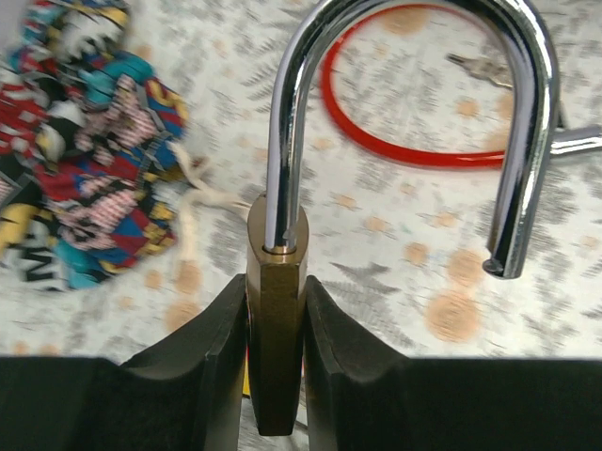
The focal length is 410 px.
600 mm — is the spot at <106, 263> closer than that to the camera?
Yes

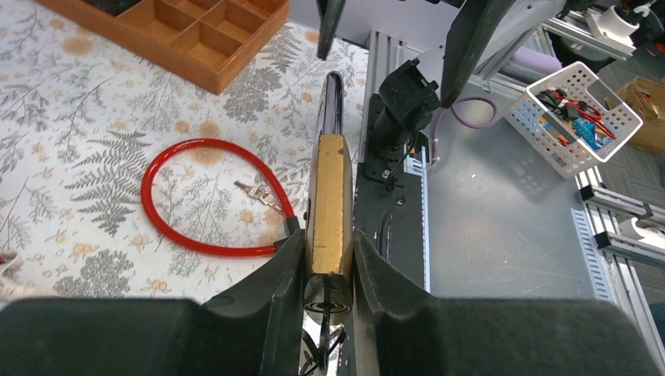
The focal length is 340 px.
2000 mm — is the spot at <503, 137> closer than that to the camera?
Yes

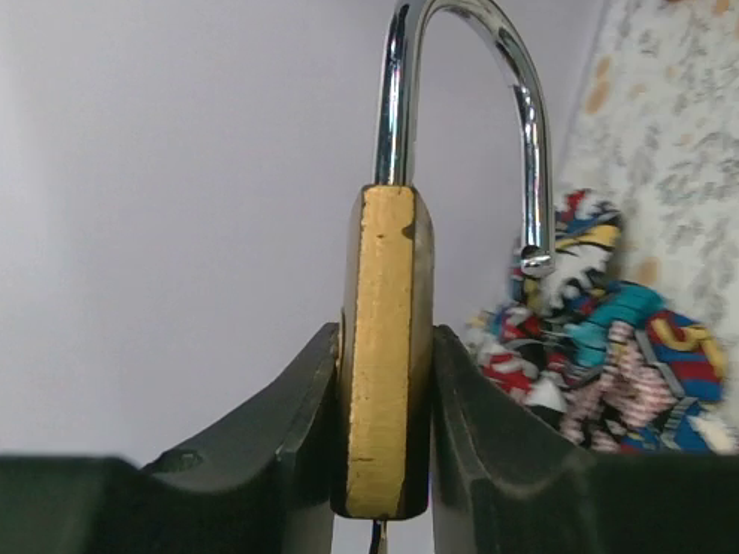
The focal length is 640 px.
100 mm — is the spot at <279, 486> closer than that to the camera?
Yes

